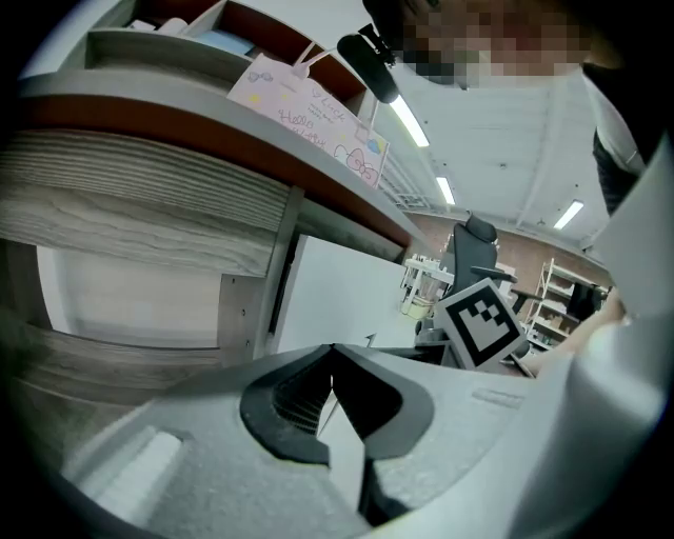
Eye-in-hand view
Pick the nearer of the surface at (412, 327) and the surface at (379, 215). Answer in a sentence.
The surface at (379, 215) is closer to the camera.

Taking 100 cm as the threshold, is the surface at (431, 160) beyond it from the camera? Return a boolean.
True

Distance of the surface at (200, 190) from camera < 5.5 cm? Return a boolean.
False

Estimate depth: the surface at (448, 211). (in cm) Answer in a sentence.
I'd estimate 406.7 cm.

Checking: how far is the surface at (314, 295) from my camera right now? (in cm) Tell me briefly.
13.7 cm from the camera.

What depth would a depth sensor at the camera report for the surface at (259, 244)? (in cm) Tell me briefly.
Approximately 10.8 cm.

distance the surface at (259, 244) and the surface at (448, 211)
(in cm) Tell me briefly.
About 555.6 cm, straight-line.

